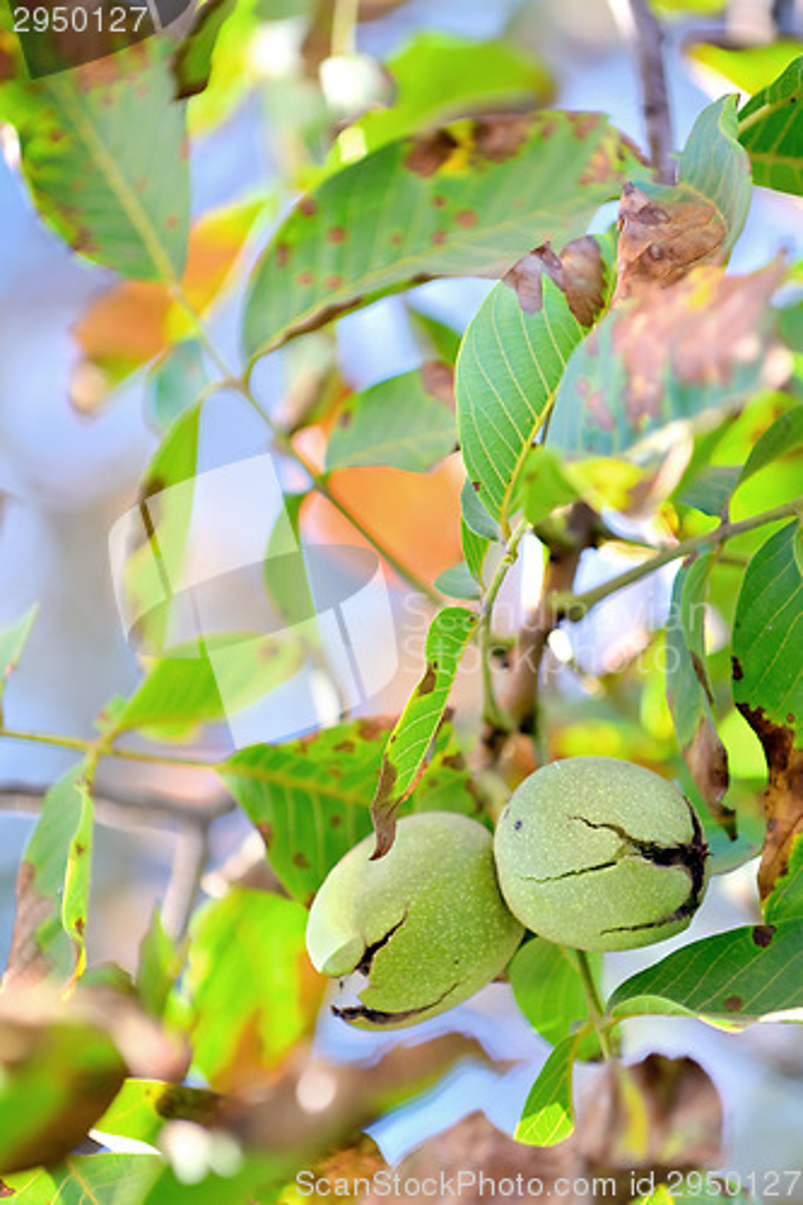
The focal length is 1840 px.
**Question:** How wide should I open the fingers to get around the green walnut husk at (413, 924)? I need it in mm.
**Answer:** 40 mm

**Question:** how far apart the twig at (543, 622) and the green walnut husk at (413, 924)
I need it in mm.
**Answer:** 75 mm

**Question:** What's the real length of the pair of walnuts on branch, longest dimension? I need it in mm.
**Answer:** 86 mm

**Question:** What is the distance between the camera and the pair of walnuts on branch? I need it in mm.
**Answer:** 386 mm

